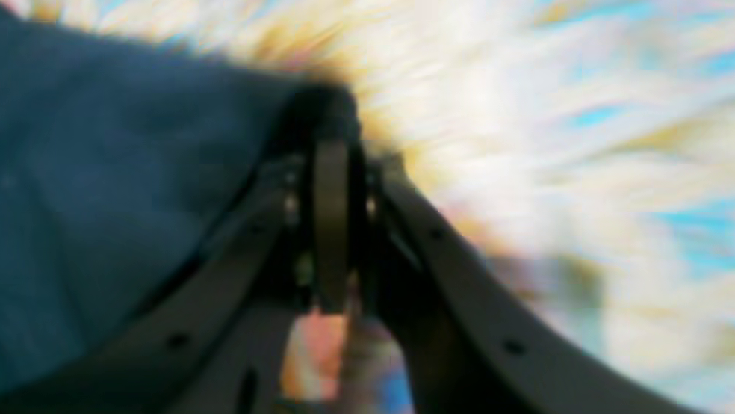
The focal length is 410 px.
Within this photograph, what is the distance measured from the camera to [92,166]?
149 mm

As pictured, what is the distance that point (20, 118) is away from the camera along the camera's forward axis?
0.154m

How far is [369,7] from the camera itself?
0.151 meters

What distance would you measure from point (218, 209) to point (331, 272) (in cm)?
6.8

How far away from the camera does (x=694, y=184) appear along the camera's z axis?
0.447 feet

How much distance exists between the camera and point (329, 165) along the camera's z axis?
3.84 inches

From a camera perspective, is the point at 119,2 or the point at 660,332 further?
the point at 119,2

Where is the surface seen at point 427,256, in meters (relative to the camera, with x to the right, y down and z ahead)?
(0.011, 0.009, 0.077)

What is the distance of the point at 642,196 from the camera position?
5.44 inches

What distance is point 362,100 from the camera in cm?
15.1

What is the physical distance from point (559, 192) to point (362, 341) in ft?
0.281

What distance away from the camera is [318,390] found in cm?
15.1

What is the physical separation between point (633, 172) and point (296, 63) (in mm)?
123

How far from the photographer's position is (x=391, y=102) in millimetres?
150

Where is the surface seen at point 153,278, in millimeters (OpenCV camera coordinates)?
(-78, 26, 145)

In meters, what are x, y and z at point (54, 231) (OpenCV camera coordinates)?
(-0.120, 0.009, 0.150)

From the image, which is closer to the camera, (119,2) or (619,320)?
(619,320)

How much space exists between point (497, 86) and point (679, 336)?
0.327 feet

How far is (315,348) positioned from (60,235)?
0.347 ft

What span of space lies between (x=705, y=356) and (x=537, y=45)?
0.372ft
